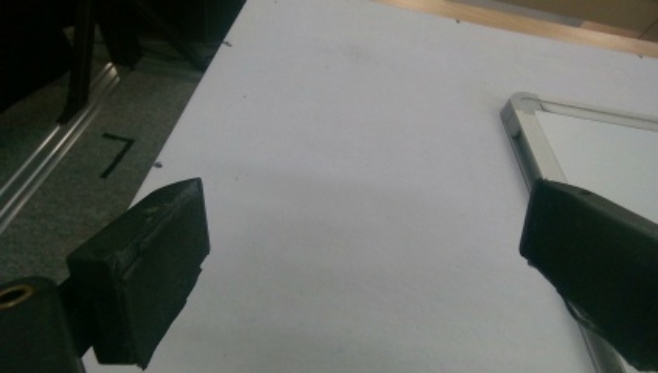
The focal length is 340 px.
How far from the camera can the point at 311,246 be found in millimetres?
157

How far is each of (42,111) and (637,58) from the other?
141.6 centimetres

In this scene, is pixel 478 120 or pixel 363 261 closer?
pixel 363 261

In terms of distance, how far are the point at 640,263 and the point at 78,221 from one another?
1047mm

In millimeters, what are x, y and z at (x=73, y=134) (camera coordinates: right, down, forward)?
(-774, -159, 1011)

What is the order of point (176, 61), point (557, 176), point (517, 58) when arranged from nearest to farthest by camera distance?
point (557, 176)
point (517, 58)
point (176, 61)

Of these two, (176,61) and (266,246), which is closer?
(266,246)

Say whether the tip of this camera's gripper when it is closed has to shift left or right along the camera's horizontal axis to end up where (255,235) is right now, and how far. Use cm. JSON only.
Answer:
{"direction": "left", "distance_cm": 4.4}

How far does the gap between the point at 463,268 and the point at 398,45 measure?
0.211 metres

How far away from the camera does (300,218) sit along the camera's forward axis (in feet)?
0.546

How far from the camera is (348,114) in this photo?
225 millimetres

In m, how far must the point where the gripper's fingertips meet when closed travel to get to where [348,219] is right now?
0.061

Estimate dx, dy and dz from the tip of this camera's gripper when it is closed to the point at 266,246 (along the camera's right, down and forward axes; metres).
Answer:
(-0.039, 0.025, 0.042)

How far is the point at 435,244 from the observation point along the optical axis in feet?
0.557

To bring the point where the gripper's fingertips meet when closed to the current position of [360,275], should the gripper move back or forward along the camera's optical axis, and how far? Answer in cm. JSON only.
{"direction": "forward", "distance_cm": 4.1}

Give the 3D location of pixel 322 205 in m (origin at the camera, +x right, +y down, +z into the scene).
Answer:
(-0.004, 0.010, 0.173)

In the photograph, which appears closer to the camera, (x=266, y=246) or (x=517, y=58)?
(x=266, y=246)

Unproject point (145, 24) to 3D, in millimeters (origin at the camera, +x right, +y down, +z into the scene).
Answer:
(-695, -614, 1261)

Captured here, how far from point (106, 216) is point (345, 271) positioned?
0.923 metres

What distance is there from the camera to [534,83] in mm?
297

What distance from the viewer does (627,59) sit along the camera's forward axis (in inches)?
14.53

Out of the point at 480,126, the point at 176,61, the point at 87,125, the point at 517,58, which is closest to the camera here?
the point at 480,126

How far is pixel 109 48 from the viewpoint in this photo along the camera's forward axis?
3.903ft

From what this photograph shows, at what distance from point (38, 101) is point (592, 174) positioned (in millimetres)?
1417

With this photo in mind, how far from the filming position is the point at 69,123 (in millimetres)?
1037

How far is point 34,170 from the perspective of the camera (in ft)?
2.990

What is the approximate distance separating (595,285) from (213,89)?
0.213 metres
